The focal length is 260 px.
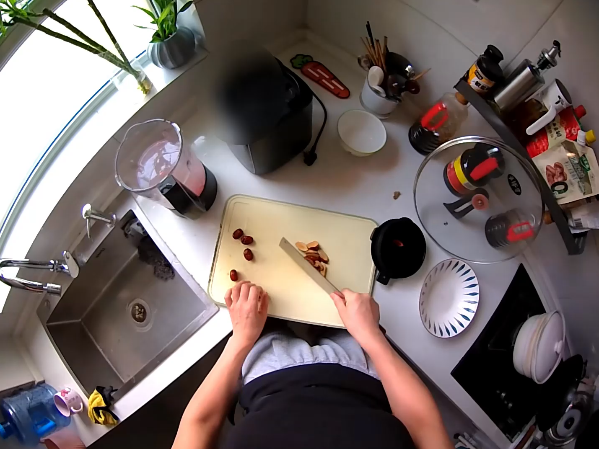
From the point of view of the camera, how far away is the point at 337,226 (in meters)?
0.62

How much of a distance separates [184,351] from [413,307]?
2.016 feet

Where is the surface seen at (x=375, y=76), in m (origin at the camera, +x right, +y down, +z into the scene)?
(0.196, -0.373, 0.554)

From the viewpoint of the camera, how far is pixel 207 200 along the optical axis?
60.4 centimetres

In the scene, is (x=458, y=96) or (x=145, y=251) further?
(x=145, y=251)

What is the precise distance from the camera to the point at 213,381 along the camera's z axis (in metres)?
0.41

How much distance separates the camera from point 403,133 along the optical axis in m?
0.68

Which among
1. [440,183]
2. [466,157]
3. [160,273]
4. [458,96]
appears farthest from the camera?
[160,273]

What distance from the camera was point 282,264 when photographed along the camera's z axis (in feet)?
1.96

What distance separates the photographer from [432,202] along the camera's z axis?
0.68 metres

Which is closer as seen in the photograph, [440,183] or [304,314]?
[304,314]

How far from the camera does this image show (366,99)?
0.65 m

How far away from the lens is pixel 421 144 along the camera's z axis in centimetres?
64.4

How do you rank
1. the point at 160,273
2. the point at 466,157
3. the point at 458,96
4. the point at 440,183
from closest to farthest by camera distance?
the point at 458,96 → the point at 466,157 → the point at 440,183 → the point at 160,273

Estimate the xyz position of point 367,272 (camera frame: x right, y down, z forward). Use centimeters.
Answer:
(16.6, 11.6, 60.6)

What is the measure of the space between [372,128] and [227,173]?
1.285 feet

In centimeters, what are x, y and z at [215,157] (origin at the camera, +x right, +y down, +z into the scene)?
(-22.3, -18.0, 65.2)

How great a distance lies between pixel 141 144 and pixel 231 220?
0.35 m

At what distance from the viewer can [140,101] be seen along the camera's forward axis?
1.670 ft

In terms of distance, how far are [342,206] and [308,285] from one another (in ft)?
0.69

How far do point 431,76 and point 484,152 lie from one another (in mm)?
254

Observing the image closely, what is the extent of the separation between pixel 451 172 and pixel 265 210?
1.734 ft
